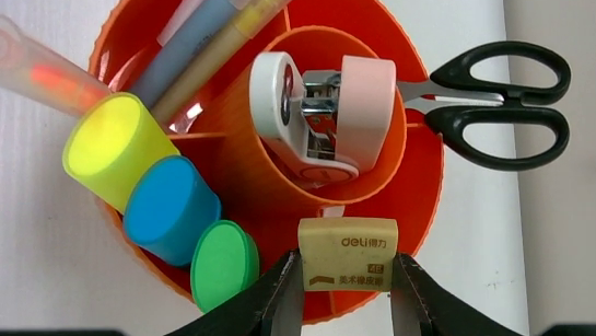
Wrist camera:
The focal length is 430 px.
> How far left/right must the TCP travel to sit in line with the orange organiser near (x=319, y=30)?
0.9 cm left
> How far forward until the jaws are level with the orange organiser near (x=319, y=30)?
around 5.7 cm
> How far is the fingertip position from the beige eraser near (x=348, y=252)?
around 1.6 cm
